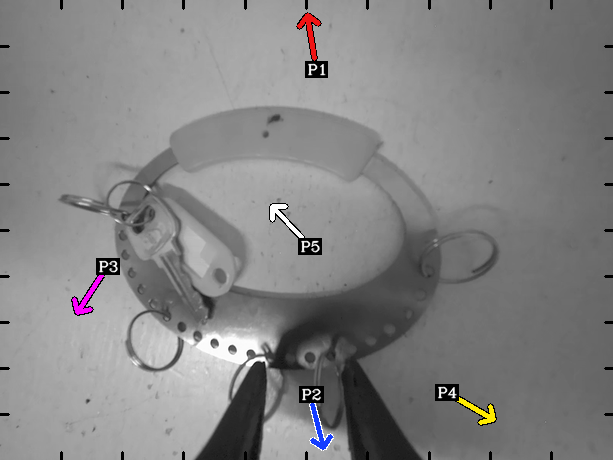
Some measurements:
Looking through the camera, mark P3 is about 12.0 centimeters away.
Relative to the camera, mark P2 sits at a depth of 10.4 centimeters.
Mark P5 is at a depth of 10.4 centimeters.
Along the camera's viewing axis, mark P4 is 9.4 centimeters out.
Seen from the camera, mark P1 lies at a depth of 9.9 centimeters.
